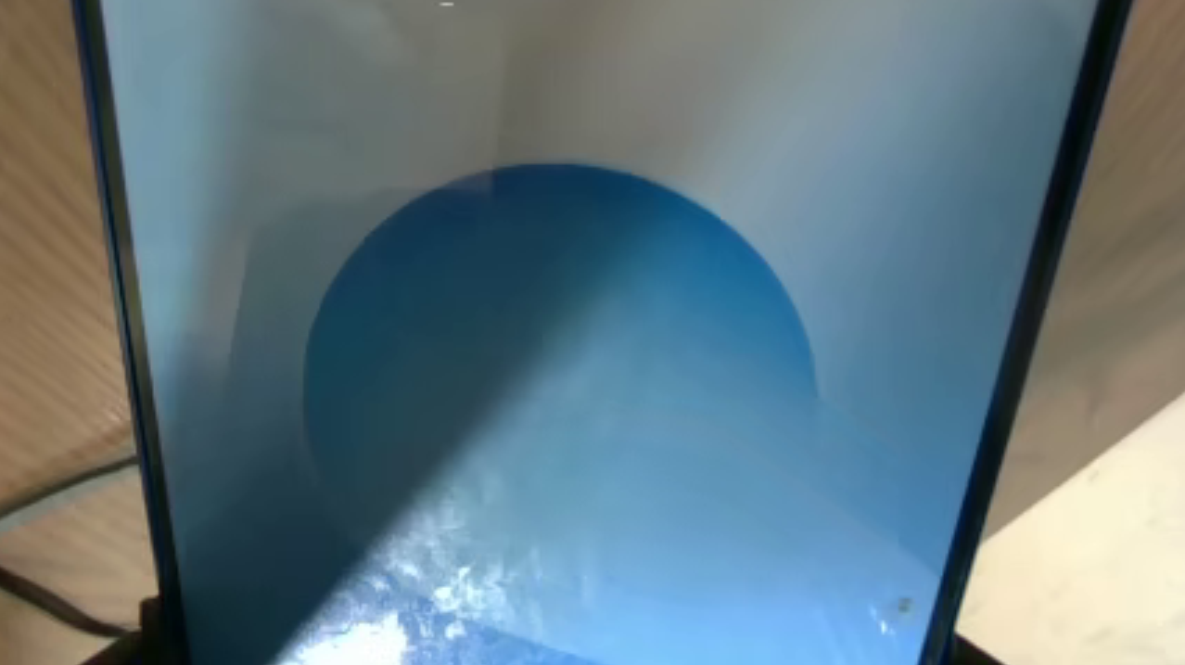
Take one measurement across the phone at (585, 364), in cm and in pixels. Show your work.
Real size ≈ 7.5 cm
Edge pixels: (129, 364), (1025, 364)
Size in pixels = 1025 - 129 = 896 px
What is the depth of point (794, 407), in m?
0.075
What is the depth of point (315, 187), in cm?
7.0
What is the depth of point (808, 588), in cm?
8.2
